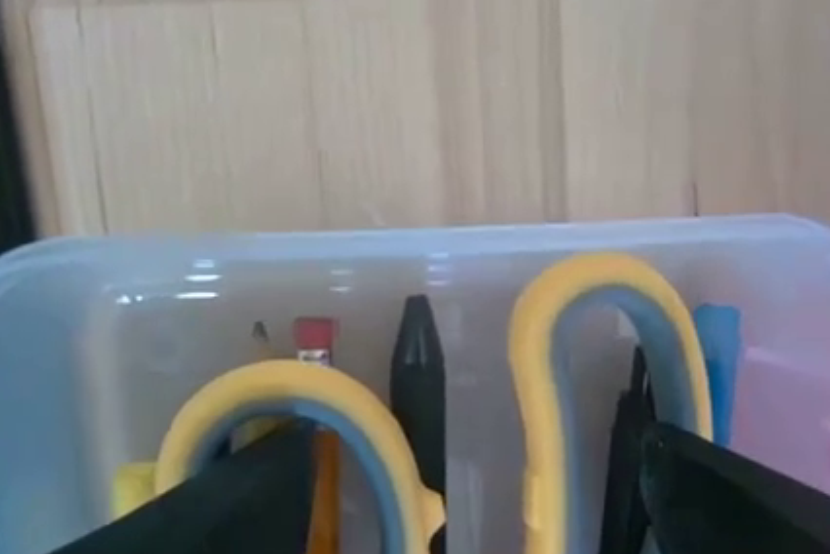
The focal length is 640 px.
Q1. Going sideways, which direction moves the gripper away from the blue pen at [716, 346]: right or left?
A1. left

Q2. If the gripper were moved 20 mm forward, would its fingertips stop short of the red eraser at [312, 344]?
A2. no

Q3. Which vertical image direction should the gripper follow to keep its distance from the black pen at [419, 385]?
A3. down

